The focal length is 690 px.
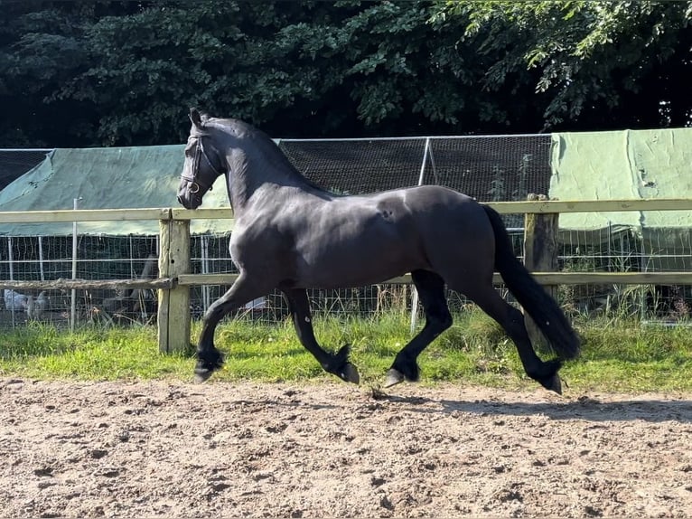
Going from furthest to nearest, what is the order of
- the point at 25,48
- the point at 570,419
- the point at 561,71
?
1. the point at 25,48
2. the point at 561,71
3. the point at 570,419

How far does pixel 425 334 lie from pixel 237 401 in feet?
4.88

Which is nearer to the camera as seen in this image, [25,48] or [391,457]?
[391,457]

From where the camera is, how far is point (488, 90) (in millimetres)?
13156

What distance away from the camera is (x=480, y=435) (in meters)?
4.05

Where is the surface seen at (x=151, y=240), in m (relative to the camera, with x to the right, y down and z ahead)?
(-2.89, -0.29, 10.27)

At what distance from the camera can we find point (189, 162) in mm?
5688

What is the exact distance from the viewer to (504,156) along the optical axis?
32.5 ft

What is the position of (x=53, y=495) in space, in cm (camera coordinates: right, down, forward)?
(-135, 109, 319)

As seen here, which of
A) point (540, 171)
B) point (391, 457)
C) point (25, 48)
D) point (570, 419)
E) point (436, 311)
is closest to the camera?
point (391, 457)

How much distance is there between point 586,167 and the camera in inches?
382

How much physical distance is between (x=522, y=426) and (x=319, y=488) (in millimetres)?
1599

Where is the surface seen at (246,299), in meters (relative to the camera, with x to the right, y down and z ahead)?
(-0.75, 0.30, 5.21)

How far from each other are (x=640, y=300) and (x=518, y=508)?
4.97 m

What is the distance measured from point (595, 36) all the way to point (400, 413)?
8.02 m

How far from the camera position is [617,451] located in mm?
3729

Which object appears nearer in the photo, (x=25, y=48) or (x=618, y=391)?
(x=618, y=391)

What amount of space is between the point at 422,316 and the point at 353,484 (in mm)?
3982

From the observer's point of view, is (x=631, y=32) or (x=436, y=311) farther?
(x=631, y=32)

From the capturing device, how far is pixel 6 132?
1483 cm

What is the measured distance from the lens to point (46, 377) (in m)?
5.94

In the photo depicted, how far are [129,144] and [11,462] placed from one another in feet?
37.7

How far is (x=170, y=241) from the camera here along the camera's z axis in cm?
668
